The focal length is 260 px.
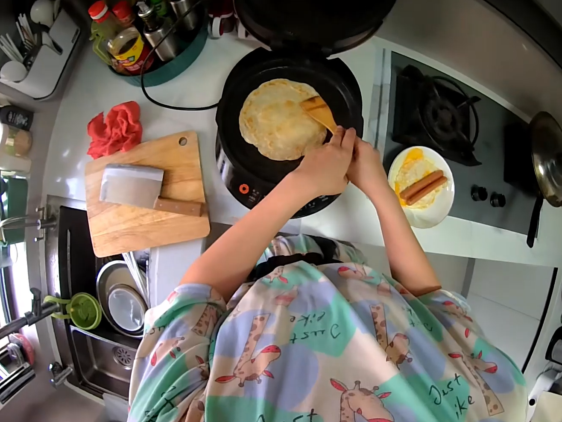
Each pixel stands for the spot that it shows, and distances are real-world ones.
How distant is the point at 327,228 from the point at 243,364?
0.445 metres

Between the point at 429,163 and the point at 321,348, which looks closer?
the point at 321,348

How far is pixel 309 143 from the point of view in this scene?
21.69 inches

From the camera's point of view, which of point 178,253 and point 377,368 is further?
point 178,253

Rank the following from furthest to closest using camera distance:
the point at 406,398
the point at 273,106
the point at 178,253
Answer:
1. the point at 178,253
2. the point at 273,106
3. the point at 406,398

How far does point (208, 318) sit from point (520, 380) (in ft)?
1.167

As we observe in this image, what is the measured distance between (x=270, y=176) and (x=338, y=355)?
403 millimetres

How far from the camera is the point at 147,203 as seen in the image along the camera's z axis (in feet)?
1.862

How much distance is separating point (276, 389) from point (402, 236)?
317mm

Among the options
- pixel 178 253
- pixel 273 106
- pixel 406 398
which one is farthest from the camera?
pixel 178 253

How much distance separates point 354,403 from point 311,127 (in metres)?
0.515

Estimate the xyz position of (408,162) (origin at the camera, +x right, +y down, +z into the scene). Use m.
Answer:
(0.312, -0.125, 0.589)

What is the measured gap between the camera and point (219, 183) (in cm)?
60.1

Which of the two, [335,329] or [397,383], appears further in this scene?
[335,329]

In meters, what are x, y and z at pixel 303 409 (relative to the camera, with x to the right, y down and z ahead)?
(0.012, 0.150, 0.158)

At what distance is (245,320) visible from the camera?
256 millimetres

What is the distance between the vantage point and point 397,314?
0.817 ft

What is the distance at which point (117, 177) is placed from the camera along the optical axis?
1.846ft

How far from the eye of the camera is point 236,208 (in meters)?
0.610

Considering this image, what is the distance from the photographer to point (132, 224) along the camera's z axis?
0.569 meters

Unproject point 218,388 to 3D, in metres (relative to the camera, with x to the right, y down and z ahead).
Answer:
(-0.055, 0.141, 0.173)

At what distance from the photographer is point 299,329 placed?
9.47 inches

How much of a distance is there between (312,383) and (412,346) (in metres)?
0.106
